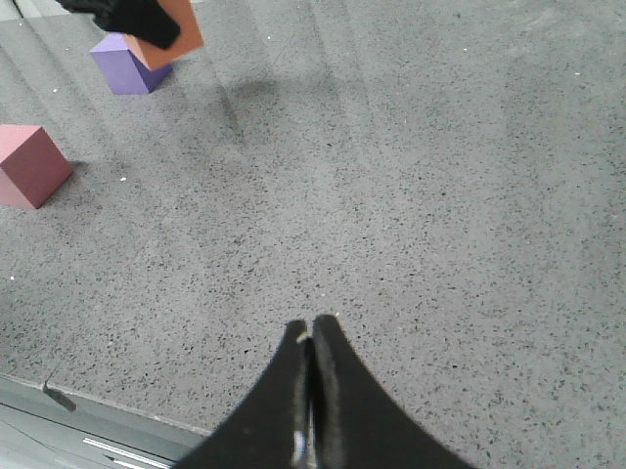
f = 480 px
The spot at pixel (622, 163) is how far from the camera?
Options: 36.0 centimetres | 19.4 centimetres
36.0 centimetres
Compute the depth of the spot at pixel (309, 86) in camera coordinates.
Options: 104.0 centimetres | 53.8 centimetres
53.8 centimetres
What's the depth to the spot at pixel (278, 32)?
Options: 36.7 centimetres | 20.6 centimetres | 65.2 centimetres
65.2 centimetres
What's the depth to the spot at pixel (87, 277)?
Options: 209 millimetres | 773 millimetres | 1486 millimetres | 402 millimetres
402 millimetres
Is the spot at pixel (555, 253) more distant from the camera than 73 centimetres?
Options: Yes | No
No
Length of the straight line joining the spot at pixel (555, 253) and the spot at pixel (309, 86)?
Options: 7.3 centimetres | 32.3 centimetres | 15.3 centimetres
32.3 centimetres
